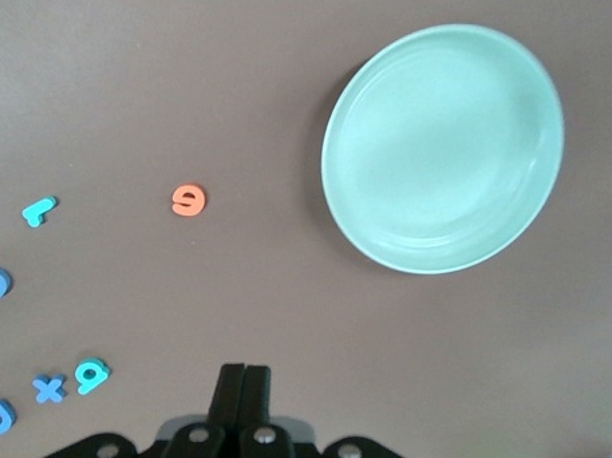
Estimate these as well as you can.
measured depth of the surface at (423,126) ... 42.1cm
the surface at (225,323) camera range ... 46.2cm
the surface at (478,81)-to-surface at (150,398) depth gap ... 6.4cm
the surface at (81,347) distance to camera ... 45.0cm
